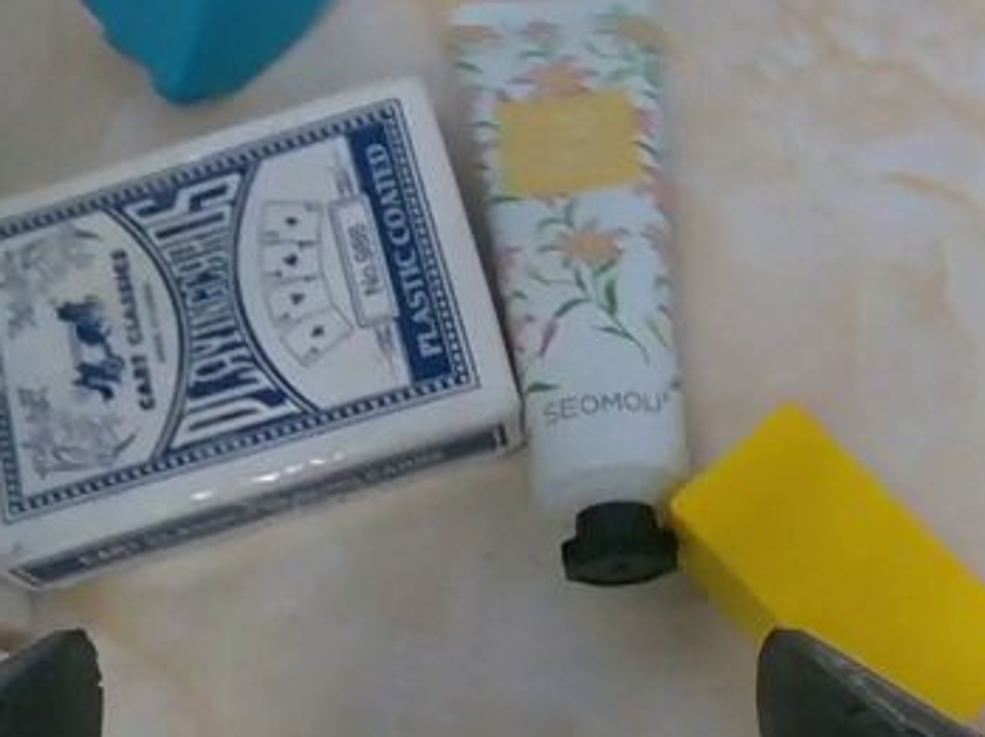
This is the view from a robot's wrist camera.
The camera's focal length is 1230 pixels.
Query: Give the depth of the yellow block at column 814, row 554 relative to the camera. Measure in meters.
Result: Approximately 0.174 m.
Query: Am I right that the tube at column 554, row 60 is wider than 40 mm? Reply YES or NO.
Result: NO.
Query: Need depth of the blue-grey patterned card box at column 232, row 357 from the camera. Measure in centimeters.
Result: Approximately 19.9 cm.
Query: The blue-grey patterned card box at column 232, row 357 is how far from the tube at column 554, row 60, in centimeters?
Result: It comes to 8.2 cm.
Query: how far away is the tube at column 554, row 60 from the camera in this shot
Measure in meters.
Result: Roughly 0.223 m.
